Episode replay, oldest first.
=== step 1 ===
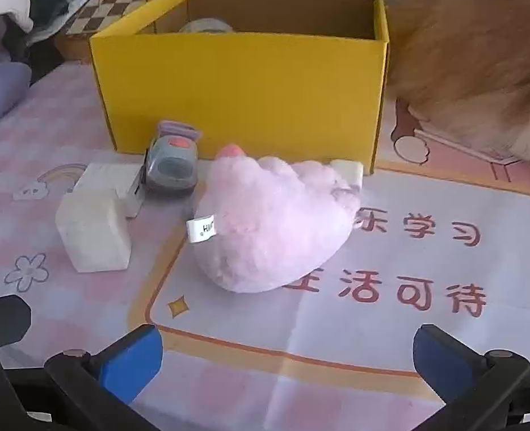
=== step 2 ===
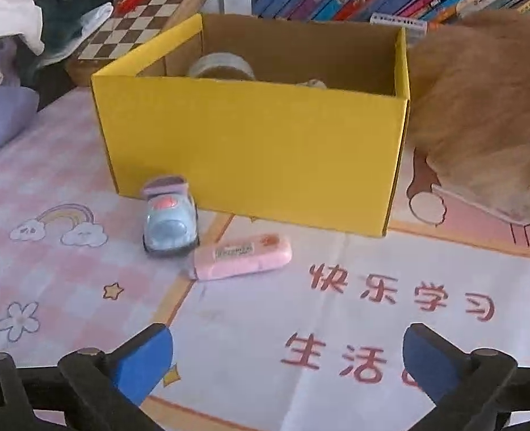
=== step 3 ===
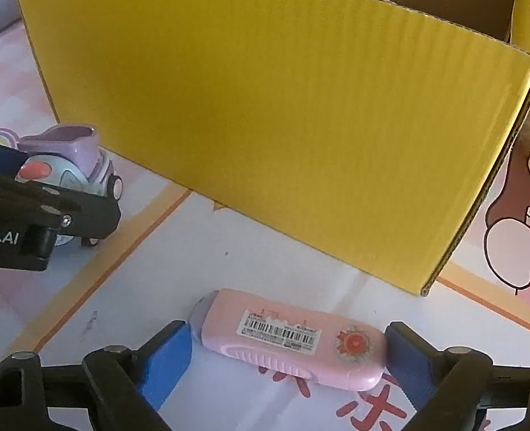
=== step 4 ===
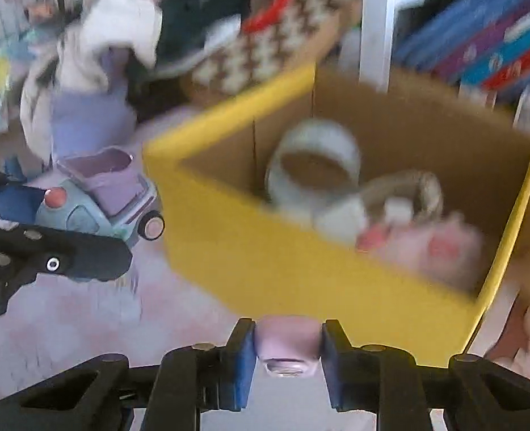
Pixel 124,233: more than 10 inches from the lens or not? No
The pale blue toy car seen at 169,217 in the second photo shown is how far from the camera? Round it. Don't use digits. Twelve inches
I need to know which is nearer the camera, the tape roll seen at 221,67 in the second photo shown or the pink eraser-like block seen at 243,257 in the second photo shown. The pink eraser-like block
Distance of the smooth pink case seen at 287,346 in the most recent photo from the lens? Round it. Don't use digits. Five inches
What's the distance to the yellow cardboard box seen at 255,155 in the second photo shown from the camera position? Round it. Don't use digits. Twelve inches
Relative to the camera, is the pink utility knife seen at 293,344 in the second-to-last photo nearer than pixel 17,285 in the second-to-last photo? Yes
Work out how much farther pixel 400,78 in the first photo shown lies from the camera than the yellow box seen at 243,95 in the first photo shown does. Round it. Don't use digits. Four inches
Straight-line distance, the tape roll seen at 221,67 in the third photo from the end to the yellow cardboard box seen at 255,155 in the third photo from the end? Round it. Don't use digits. Six inches
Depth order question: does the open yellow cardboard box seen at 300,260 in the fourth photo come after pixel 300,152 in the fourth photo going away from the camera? No
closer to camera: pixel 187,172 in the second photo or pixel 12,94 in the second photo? Pixel 187,172 in the second photo
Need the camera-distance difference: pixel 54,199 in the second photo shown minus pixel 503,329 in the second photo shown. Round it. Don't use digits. Five inches
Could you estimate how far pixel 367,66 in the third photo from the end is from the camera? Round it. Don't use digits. Seventeen inches
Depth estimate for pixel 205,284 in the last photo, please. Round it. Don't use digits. Thirteen inches
